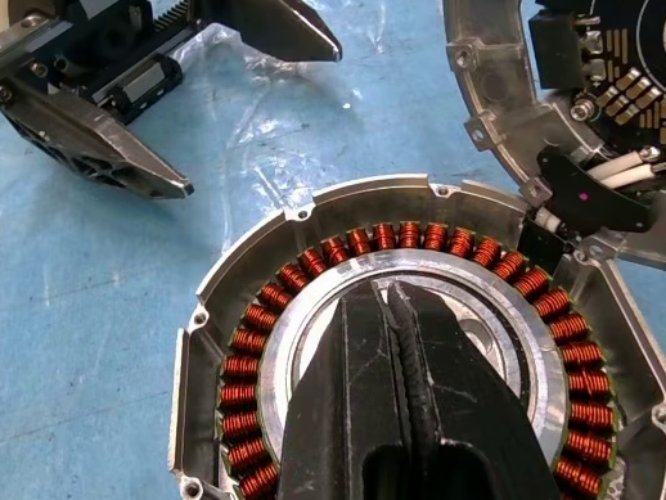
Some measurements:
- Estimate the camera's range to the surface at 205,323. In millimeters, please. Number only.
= 116
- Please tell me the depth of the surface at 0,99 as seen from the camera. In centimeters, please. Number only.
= 15.4
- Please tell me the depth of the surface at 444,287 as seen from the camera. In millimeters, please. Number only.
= 111
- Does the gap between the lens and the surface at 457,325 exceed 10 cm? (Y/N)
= N.
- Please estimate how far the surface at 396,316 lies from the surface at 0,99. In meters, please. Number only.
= 0.144
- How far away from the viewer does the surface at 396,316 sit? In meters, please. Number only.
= 0.090
